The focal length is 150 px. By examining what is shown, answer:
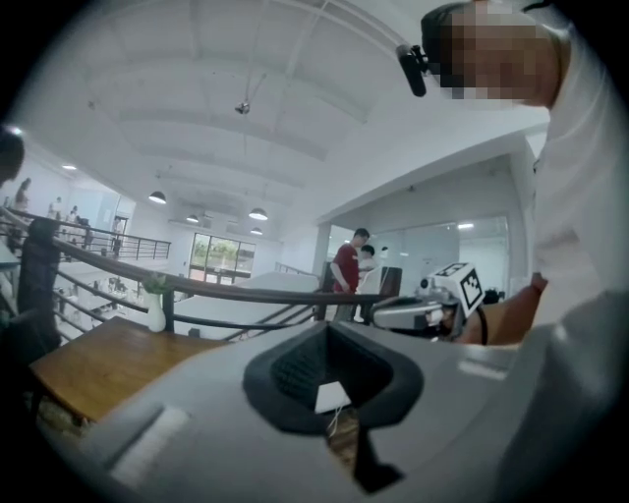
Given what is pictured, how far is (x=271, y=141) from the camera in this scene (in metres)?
3.092

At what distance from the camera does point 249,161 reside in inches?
155.19

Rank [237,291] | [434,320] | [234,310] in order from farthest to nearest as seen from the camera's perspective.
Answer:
1. [234,310]
2. [237,291]
3. [434,320]

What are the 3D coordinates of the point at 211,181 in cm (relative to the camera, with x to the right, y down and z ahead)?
(-424.6, -277.3, 487.0)

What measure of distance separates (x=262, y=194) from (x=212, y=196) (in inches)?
101.12

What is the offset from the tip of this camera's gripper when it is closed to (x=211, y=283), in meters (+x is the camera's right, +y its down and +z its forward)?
(-0.674, 0.153, 0.694)

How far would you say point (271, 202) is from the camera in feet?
21.743

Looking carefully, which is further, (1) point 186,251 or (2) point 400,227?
(1) point 186,251

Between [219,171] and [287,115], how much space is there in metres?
3.402

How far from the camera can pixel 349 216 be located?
14.948 ft

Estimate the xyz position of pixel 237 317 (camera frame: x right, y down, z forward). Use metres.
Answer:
(-1.389, 1.161, 2.242)

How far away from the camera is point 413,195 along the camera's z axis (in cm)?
323.1

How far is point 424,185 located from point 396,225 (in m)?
1.345

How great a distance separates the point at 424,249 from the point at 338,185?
2557 mm

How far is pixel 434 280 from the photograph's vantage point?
0.773ft

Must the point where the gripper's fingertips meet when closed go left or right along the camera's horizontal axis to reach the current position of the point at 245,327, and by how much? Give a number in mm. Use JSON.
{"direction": "left", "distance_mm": 499}

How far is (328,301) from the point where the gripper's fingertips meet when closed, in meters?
1.080

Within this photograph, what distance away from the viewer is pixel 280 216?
7.063m

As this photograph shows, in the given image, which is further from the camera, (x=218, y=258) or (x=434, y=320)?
(x=218, y=258)

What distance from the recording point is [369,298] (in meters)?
1.336

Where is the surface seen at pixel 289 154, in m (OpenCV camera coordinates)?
(-0.781, -2.609, 3.588)

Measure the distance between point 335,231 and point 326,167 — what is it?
83.25 inches

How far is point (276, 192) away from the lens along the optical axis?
18.013 ft

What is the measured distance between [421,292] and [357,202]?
234.8 cm

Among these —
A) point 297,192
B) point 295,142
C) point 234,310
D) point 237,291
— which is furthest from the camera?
point 297,192

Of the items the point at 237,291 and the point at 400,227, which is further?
the point at 400,227

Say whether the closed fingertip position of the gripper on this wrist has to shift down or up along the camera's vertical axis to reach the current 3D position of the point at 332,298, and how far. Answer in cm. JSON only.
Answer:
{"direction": "down", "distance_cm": 32.8}
